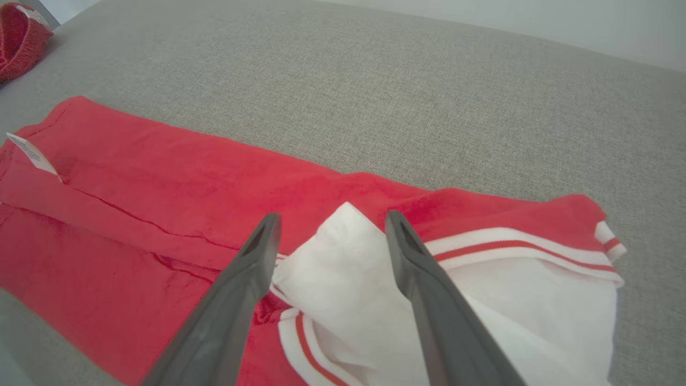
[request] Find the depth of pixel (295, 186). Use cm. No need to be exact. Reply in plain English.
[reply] Close to 18 centimetres.
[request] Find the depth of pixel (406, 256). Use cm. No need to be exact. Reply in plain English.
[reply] Close to 9 centimetres.
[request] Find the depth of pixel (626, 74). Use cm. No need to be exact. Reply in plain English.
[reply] Close to 23 centimetres.
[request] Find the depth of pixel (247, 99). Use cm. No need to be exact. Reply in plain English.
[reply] Close to 23 centimetres.
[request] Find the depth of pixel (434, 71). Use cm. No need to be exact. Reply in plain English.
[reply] Close to 23 centimetres.
